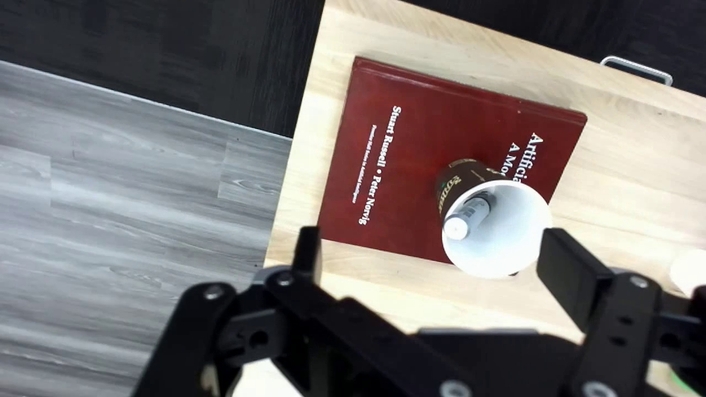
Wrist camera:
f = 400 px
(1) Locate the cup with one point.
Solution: (x=515, y=237)
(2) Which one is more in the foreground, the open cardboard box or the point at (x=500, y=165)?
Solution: not in frame
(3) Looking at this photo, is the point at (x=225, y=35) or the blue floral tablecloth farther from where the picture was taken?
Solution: no blue floral tablecloth in this image
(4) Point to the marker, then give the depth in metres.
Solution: (x=466, y=218), 0.303 m
